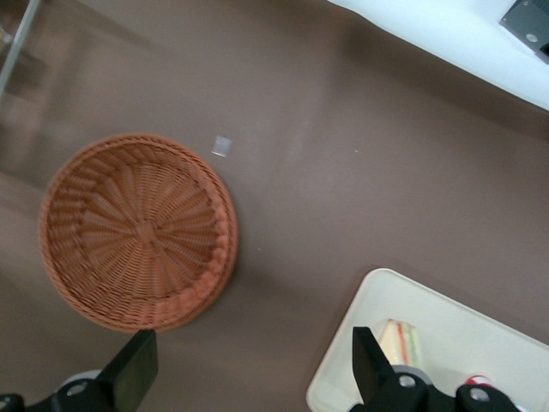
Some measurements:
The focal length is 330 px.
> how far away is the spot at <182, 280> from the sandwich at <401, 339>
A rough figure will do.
0.37m
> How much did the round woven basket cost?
Can't tell from the photo.
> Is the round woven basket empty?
Yes, it's empty.
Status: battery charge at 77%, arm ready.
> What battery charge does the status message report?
The battery charge is reported as 77%.
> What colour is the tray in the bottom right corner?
The tray is off-white.
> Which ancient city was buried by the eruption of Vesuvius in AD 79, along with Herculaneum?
Pompeii.
